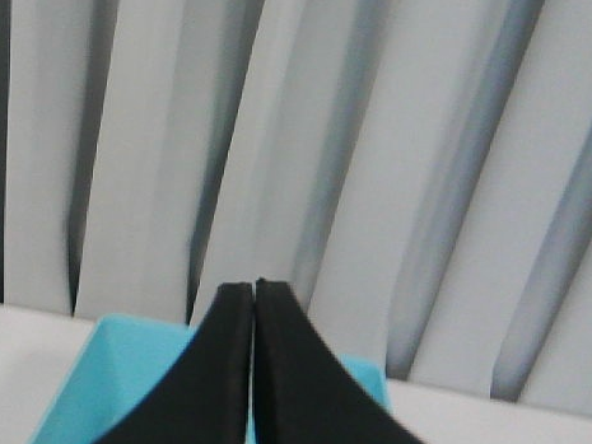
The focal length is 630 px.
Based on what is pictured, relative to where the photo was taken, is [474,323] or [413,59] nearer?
[413,59]

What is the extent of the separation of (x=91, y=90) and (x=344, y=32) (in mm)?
252

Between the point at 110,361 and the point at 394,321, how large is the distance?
304mm

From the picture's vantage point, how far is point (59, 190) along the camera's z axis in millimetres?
617

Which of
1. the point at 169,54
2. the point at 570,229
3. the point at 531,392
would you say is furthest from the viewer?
the point at 531,392

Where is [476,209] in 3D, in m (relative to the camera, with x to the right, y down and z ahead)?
(0.172, -0.013, 0.617)

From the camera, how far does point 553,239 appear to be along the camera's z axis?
0.645 meters

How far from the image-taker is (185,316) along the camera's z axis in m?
0.695

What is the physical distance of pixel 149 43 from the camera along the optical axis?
53.4 centimetres

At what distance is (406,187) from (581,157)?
0.535 feet

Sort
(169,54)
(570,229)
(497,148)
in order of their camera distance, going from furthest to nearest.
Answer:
(570,229) > (497,148) > (169,54)

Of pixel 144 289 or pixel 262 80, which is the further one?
pixel 144 289

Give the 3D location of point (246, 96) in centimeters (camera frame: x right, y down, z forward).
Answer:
(-4.5, -11.5, 56.4)

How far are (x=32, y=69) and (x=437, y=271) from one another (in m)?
0.447

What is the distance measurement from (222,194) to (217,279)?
98mm

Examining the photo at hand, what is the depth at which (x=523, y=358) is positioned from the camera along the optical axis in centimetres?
72.0

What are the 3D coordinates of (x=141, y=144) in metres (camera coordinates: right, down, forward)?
(-0.145, -0.073, 0.578)

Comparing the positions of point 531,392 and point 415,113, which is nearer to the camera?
point 415,113

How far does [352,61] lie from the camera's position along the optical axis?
1.913 ft

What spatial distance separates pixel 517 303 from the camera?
2.157 feet

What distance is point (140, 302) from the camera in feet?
2.222

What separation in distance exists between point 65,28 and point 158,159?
14.5 centimetres

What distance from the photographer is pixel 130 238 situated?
0.632 meters
